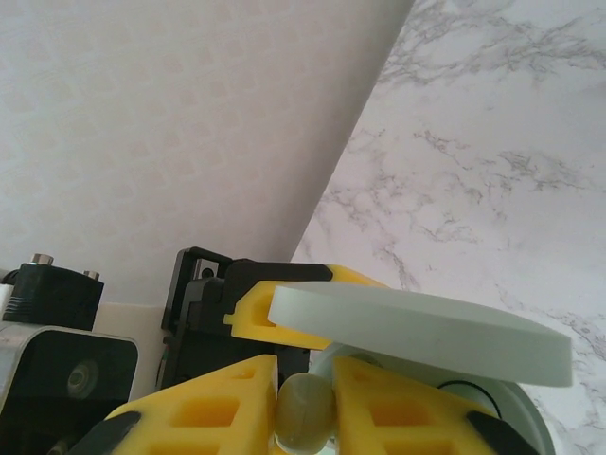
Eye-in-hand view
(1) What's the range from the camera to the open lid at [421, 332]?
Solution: 5.5 centimetres
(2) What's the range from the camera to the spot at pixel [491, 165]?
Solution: 42.9 centimetres
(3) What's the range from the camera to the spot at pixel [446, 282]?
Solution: 43.2 centimetres
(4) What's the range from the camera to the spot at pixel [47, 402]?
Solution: 8.8 centimetres
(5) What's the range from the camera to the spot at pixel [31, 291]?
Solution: 9.7 centimetres
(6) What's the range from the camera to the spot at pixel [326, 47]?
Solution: 65.0 centimetres
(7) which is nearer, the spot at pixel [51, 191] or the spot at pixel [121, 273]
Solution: the spot at pixel [51, 191]
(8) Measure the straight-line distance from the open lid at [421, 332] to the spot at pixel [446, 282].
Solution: 40.8 centimetres
